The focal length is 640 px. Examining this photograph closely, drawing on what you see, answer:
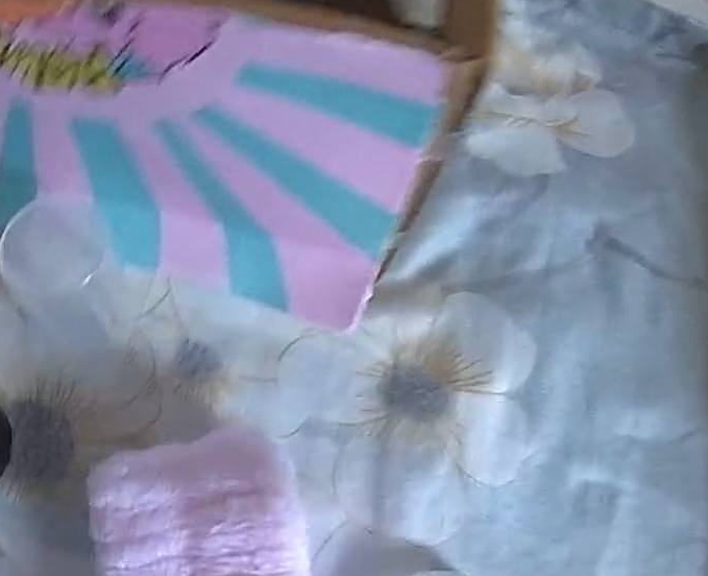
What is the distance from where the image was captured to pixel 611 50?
0.242 meters

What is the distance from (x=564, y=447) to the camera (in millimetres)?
188

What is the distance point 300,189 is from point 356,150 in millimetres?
19

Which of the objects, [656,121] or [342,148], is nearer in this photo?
[342,148]

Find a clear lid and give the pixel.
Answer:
[47, 250]

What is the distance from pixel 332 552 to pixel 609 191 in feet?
0.513

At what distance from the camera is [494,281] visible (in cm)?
19.6

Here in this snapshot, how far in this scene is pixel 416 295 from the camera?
0.186 metres

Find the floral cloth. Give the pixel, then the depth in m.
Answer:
(657, 361), 0.208 m

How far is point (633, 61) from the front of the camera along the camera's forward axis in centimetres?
24.4

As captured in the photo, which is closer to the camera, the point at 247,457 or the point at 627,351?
the point at 247,457

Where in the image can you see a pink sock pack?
(205,570)

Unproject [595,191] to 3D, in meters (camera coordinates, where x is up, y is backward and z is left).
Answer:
(0.036, -0.218, -0.088)

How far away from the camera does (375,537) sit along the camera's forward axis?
6.46 inches

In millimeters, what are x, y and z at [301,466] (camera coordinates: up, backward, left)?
(-47, -164, 13)

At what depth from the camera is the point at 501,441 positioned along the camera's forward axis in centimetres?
18.2

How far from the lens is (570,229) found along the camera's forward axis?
210 millimetres

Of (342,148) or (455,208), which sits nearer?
(342,148)

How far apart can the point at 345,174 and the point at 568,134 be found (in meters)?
0.122

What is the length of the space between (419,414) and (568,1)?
18.5 cm
